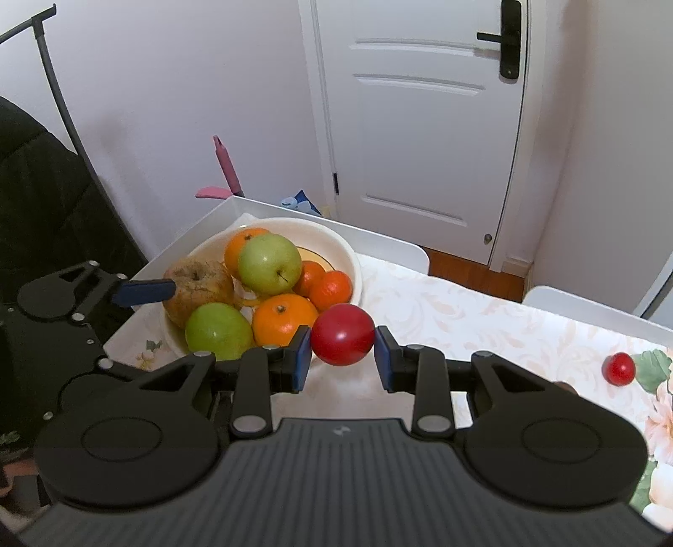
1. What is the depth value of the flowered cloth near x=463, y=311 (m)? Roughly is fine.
0.28 meters.
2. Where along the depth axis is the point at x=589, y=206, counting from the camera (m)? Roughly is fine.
0.56 meters.
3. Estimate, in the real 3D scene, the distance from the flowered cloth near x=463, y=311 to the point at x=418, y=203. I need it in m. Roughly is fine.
1.10 meters.
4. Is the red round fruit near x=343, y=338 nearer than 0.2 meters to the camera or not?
Yes.
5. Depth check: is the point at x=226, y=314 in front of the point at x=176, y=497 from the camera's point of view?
No.
